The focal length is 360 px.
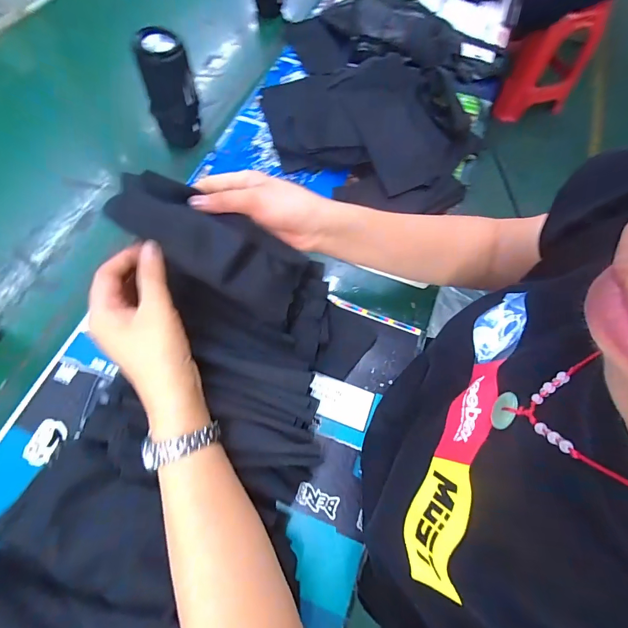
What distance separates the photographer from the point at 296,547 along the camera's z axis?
1.143ft

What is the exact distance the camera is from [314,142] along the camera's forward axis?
515 millimetres

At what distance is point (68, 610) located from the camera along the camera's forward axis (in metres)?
0.264

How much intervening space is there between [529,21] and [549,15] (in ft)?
0.248

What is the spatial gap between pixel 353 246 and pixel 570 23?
5.206 ft

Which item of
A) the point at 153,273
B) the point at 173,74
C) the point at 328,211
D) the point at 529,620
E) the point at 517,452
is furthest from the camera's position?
the point at 173,74

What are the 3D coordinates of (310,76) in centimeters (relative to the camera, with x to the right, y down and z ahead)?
(-0.5, -41.0, 60.5)

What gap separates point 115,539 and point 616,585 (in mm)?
307

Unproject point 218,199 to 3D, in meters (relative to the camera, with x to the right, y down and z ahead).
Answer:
(-0.089, -0.108, 0.336)

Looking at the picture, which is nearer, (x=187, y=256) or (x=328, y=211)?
(x=187, y=256)

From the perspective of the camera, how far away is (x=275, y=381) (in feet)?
1.122

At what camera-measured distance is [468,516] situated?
20.2 centimetres

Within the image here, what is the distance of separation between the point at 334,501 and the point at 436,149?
0.468 meters

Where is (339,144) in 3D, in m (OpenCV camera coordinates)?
(0.037, -0.243, 0.505)

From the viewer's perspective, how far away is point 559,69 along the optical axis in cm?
136.7

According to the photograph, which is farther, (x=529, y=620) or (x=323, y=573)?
(x=323, y=573)

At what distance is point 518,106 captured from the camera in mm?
1478

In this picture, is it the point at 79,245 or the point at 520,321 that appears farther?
the point at 79,245

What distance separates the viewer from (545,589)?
152mm

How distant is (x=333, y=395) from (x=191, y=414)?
0.169m

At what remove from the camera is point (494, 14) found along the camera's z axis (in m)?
0.699

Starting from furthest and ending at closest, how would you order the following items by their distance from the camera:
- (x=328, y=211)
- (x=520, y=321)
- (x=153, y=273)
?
(x=328, y=211) > (x=153, y=273) > (x=520, y=321)

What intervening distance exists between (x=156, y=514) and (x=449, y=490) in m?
0.219
